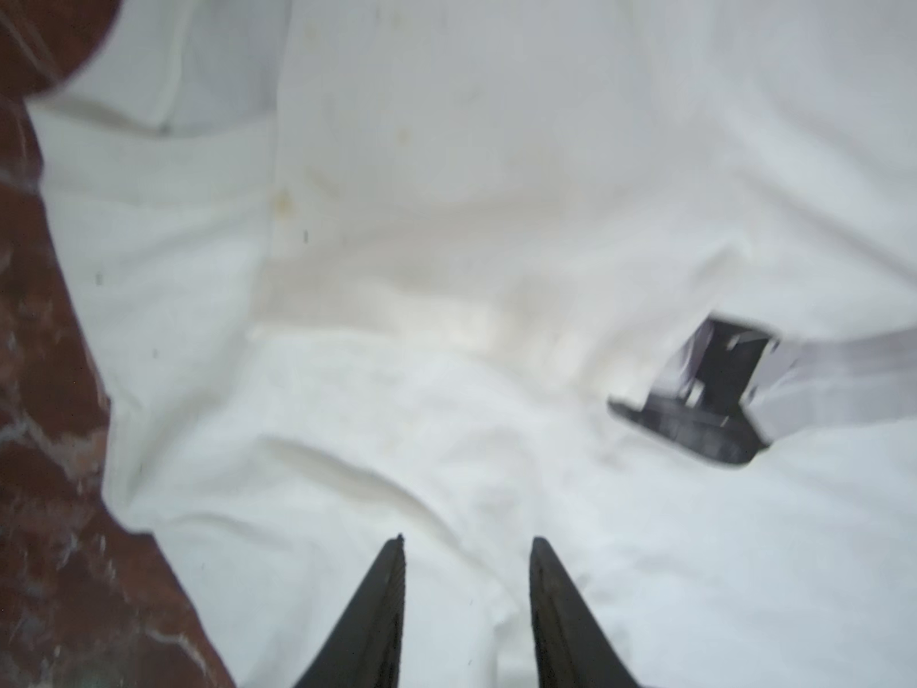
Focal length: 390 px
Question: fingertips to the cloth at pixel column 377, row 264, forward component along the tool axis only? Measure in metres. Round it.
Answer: 0.10

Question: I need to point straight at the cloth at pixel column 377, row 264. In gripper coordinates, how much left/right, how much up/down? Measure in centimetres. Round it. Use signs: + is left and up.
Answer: (+3, +4)

